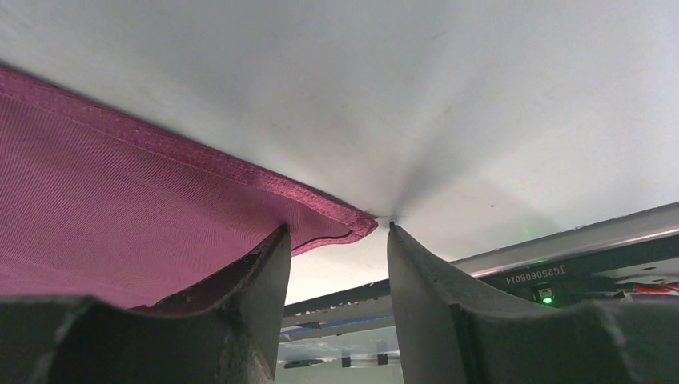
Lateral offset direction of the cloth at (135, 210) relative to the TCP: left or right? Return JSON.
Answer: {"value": "left"}
